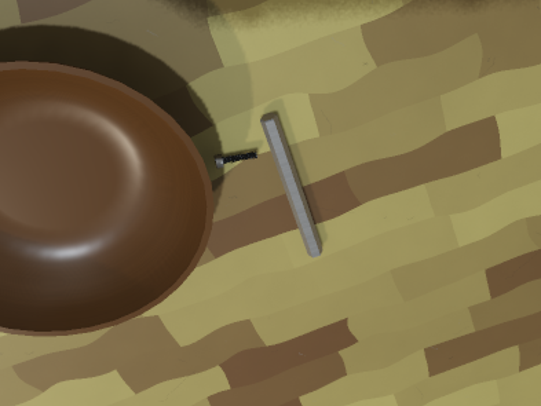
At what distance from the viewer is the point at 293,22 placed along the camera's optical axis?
340 mm

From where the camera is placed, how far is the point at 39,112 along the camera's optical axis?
1.132 feet

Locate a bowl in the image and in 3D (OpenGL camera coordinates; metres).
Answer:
(35, 198), at (-0.101, 0.002, -0.368)

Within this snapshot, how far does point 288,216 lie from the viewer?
39.7 cm

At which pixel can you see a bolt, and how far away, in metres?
[233, 158], 0.369 metres

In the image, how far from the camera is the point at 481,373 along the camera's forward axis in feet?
1.585
